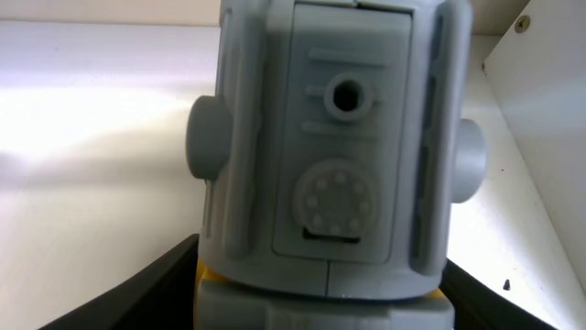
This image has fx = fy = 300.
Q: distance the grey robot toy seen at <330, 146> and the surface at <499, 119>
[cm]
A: 14.7 cm
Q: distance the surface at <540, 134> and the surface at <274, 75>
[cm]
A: 14.4 cm
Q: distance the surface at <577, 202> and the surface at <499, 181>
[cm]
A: 2.7 cm
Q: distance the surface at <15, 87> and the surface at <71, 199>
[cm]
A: 8.3 cm
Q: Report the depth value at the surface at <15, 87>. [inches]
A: 6.2 in
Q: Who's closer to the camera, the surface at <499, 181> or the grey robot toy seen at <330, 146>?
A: the grey robot toy seen at <330, 146>
